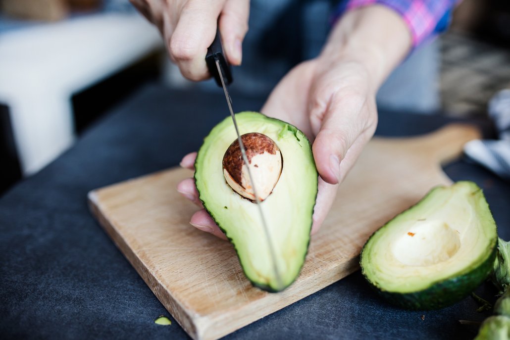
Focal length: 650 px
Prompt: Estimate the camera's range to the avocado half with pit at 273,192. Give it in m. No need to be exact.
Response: 0.38m

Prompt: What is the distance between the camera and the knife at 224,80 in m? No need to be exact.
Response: 0.44m

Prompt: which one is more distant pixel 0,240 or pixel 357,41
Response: Pixel 357,41

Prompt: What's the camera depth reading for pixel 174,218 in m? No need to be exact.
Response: 0.47m

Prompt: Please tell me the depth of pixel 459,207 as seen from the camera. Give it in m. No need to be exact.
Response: 0.42m

